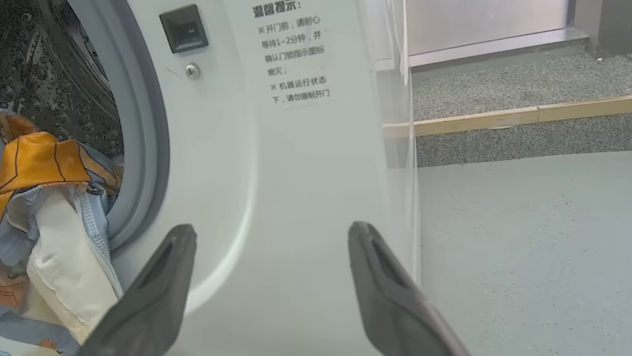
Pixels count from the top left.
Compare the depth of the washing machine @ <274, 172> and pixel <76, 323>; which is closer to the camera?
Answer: The washing machine @ <274, 172>
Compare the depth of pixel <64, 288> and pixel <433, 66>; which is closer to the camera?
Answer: Pixel <64, 288>
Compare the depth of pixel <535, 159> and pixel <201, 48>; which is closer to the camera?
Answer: Pixel <201, 48>
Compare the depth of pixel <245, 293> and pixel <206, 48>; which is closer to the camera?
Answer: Pixel <206, 48>
